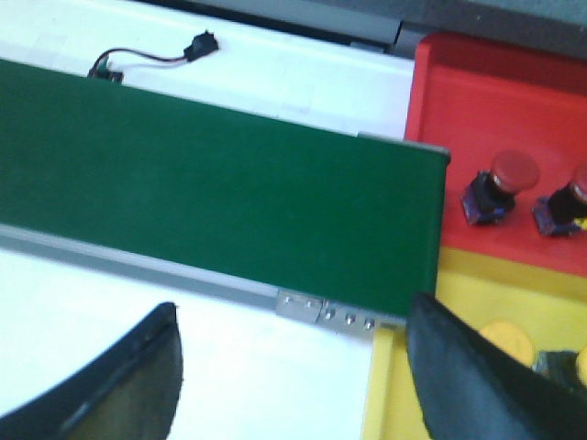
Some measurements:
Give the depth of point (104, 180) relative to the camera. Give it in inches. Return JSON. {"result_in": 13.7}
At what distance from the camera does point (230, 115) appear, in inches? Return JSON. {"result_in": 15.0}
Length of the straight line joining point (208, 221) and point (189, 194), in inches? Return JSON. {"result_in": 1.1}
Would point (508, 230) be more than 41 in from the camera in this shot? Return JSON. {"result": false}
closer to camera: point (159, 425) or point (189, 194)? Return JSON. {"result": "point (159, 425)"}
Let me know the depth of point (127, 363). Give it in inches. Return JSON. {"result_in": 3.3}
What's the camera's distance to point (208, 221), in inches? Return JSON. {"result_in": 13.3}
